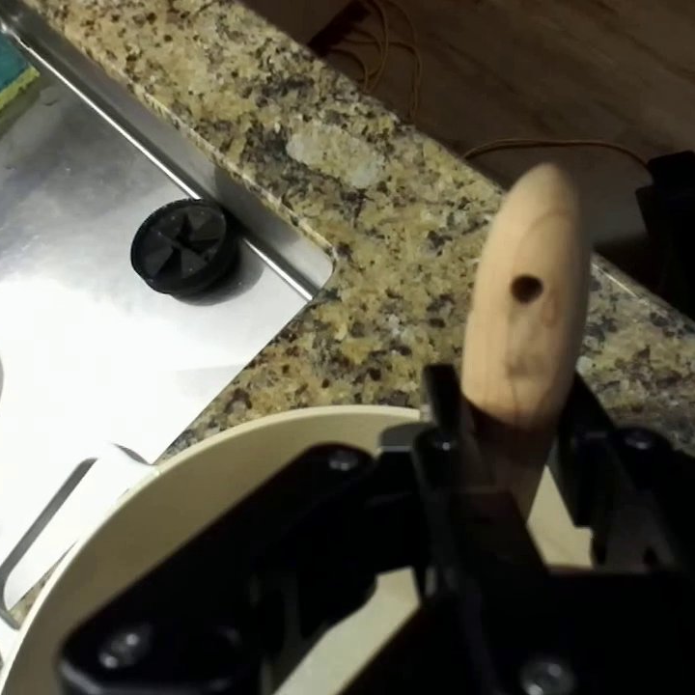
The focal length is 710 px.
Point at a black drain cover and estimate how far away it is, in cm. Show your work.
Location: (182, 254)
Endpoints: (135, 270), (229, 228)
Size in the image = √((229 − 135)² + (270 − 228)²) = 103 px
Real size ≈ 8.2 cm
Distance = focal length × real size ÷ size in the image = 710 × 8.2 ÷ 103 = 56.5 cm
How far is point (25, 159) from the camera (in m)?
0.648
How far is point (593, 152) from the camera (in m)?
1.302
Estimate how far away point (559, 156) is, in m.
1.309
